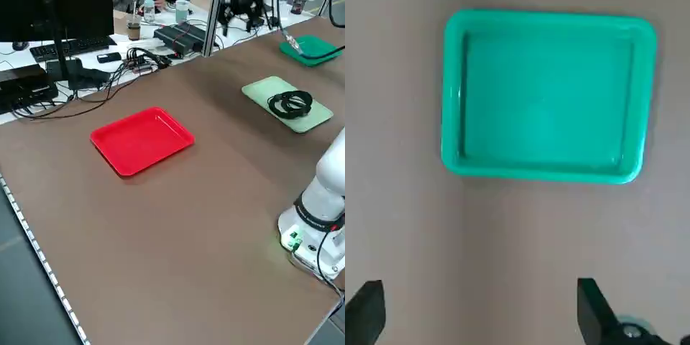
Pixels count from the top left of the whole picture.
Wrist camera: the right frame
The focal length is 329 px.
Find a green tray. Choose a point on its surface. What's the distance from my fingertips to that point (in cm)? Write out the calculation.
Where the fingertips would meet: at (483, 281), depth ≈ 15.6 cm
Green tray: at (547, 94), depth ≈ 55.1 cm
Ahead = object depth - fingertip depth = 55.1 - 15.6 = 39.5 cm
Right of the fingertips ≈ 8.6 cm
Down from the fingertips ≈ -17.6 cm
Straight-line distance = sqrt(ahead^2 + right^2 + down^2) = sqrt(39.5^2 + 8.6^2 + (-17.6)^2) = 44.1 cm
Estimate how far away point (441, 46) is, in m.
0.548
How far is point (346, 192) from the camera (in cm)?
59.4
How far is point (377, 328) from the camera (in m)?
0.128
